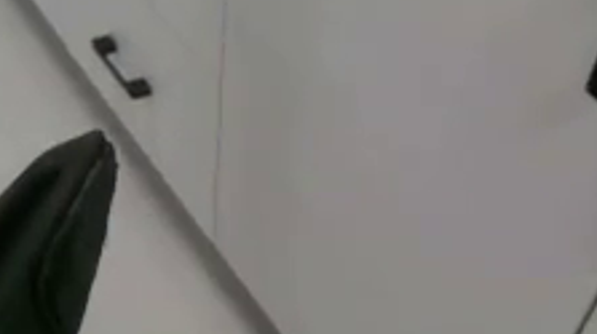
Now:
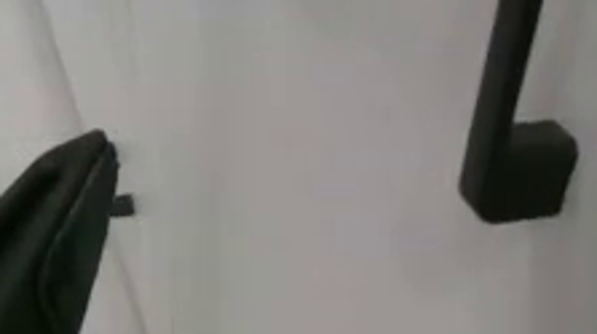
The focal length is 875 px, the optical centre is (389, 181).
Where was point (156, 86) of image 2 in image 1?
out of view
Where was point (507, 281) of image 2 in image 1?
out of view
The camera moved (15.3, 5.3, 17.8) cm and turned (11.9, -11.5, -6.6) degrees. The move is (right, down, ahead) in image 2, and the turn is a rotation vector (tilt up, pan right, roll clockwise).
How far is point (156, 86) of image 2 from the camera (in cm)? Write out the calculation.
Match in image 1: out of view, so can't triangulate
Estimated depth ≈ 60.0 cm
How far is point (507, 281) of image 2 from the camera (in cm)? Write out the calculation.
Match in image 1: out of view, so can't triangulate
Estimated depth ≈ 20.8 cm
